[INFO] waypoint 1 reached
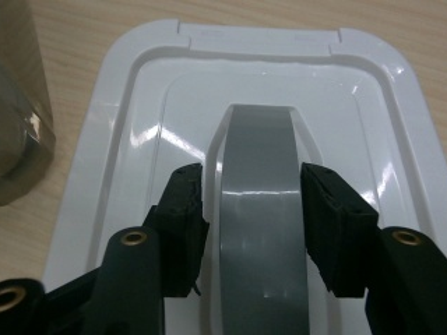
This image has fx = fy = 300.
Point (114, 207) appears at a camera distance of 0.130 meters.
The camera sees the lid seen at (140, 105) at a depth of 0.154 meters.
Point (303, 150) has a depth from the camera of 0.149 meters.
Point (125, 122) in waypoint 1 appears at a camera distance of 0.148 meters.
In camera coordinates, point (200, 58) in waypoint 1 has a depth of 0.168 meters.
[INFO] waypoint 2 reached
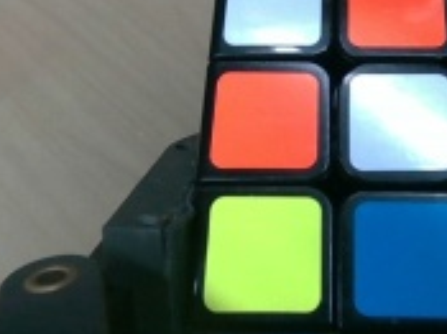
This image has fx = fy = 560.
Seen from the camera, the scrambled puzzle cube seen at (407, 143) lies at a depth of 0.076 meters.
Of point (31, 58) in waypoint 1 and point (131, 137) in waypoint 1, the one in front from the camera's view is point (131, 137) in waypoint 1.
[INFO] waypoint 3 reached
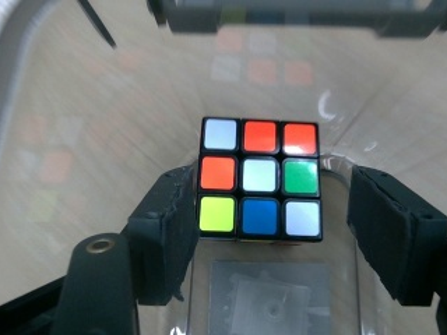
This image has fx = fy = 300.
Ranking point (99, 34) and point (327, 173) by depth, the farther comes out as point (99, 34).
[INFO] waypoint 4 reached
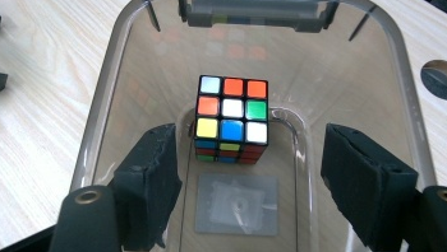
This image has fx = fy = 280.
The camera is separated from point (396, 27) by 0.157 meters.
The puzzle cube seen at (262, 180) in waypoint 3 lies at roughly 0.134 meters from the camera.
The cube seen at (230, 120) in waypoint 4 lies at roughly 0.209 meters from the camera.
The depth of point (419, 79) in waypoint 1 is 0.176 meters.
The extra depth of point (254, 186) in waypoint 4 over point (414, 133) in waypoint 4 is 0.116 meters.
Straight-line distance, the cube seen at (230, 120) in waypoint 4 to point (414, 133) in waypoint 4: 0.116 meters.
